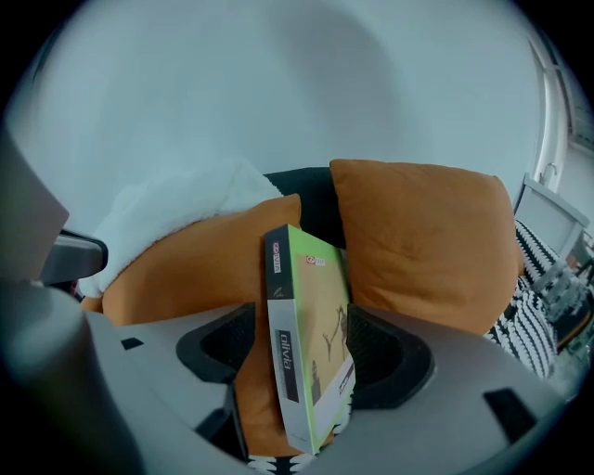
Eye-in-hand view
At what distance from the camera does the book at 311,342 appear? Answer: approx. 10.8 centimeters
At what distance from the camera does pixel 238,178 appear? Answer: approx. 22.3 centimeters
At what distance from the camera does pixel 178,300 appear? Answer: approx. 11.3 centimeters
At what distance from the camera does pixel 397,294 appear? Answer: approx. 15.9 centimeters
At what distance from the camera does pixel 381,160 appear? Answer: approx. 27.1 centimeters
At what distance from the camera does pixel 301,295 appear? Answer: approx. 11.6 centimeters
